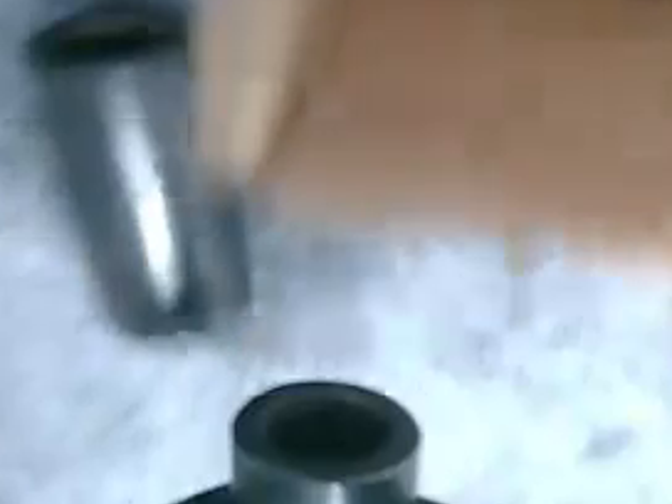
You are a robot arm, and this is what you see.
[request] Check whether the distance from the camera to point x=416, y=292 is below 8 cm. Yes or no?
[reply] No.
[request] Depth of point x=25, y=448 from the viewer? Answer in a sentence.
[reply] Along the camera's viewing axis, point x=25, y=448 is 15.7 cm out.
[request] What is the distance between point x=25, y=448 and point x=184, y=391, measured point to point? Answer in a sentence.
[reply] Between point x=25, y=448 and point x=184, y=391, the distance is 2.7 cm.
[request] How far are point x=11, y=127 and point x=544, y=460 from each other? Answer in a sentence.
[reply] From point x=11, y=127 to point x=544, y=460 it is 7.9 cm.
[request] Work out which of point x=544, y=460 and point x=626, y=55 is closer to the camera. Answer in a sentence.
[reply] In the depth comparison of point x=544, y=460 and point x=626, y=55, the closer one is point x=626, y=55.
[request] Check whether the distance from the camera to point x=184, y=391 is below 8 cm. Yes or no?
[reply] No.
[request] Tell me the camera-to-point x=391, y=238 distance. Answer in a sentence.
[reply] The depth of point x=391, y=238 is 13.1 cm.
